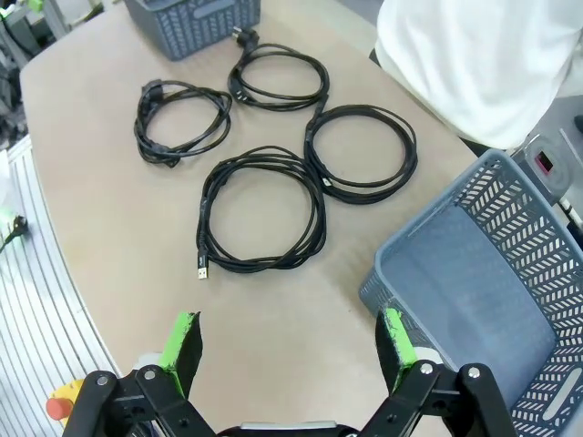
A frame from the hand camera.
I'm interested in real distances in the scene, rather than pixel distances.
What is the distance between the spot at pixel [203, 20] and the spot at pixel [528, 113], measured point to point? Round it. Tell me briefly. Straight line: 56cm.
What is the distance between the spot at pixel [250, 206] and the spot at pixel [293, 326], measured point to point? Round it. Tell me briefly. Straight line: 16cm.
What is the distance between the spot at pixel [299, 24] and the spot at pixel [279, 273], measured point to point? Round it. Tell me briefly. Straight line: 50cm.
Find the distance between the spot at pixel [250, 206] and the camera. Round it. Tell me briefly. Roughly 43cm from the viewpoint.
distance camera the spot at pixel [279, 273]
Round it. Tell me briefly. Roughly 40cm from the viewpoint.
